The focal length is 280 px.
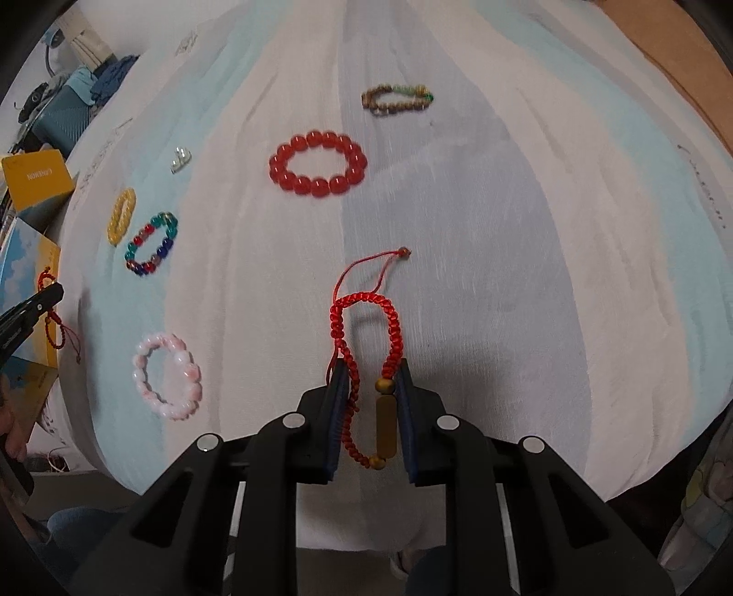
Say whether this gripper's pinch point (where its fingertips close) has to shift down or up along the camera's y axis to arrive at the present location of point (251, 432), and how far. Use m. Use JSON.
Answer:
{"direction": "down", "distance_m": 0.043}

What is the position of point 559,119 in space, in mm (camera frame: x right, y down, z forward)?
(184, -178, 193)

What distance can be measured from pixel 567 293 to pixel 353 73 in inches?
11.82

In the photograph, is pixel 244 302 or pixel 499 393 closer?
pixel 499 393

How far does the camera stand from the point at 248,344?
0.159 m

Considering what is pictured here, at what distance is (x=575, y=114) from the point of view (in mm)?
195

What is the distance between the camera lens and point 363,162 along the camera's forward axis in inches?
7.38

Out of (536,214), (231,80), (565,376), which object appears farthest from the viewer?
(231,80)

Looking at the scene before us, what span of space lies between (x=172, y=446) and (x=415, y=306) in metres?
0.196

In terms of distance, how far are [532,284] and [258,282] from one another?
171 millimetres

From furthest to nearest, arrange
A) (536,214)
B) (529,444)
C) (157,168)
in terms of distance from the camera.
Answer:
(157,168) → (536,214) → (529,444)

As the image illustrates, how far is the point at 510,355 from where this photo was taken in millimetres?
142

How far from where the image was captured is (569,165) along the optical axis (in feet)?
0.574

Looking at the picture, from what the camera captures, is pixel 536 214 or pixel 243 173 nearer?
pixel 536 214

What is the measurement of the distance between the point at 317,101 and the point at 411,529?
348 mm

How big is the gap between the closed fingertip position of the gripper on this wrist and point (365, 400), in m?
0.023

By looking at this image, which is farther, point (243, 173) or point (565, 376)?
point (243, 173)

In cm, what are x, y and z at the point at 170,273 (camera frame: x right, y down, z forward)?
(-16.2, -2.0, 18.1)

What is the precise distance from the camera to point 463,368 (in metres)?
0.143

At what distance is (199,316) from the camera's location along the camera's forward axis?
0.551ft

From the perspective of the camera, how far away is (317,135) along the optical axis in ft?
0.651

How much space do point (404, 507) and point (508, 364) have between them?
0.099 metres

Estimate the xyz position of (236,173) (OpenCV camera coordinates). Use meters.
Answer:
(-0.117, -0.106, 0.202)

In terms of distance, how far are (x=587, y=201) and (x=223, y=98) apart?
42.2 centimetres

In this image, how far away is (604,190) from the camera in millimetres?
166

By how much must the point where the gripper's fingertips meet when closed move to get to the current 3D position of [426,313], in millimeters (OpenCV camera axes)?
(28, -28, 25)

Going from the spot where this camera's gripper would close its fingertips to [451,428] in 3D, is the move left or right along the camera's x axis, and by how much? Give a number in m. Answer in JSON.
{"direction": "right", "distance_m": 0.020}
